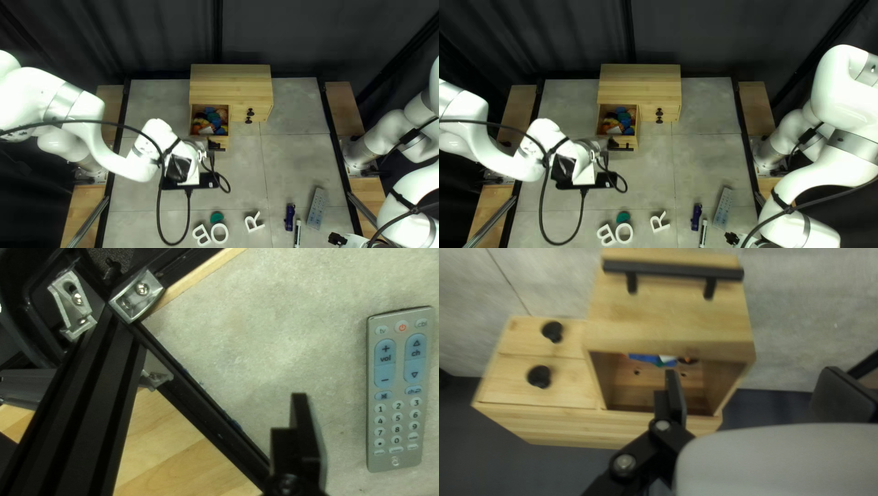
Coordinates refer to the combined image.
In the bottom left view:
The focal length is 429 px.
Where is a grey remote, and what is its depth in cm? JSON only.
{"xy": [399, 392], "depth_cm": 33.7}
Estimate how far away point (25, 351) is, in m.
0.28
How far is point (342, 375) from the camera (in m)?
0.35
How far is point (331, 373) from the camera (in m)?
0.35
